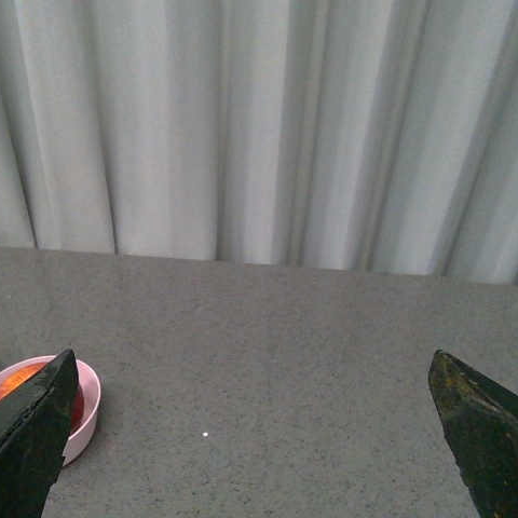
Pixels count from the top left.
Q: In the left-right direction, how far is the bowl @ x=81, y=437 from the fingers? I need it in millimetres.
A: left by 125
Q: From where this photo was taken, how far away is the bowl @ x=81, y=437? I need it in millimetres. Number only.
A: 387
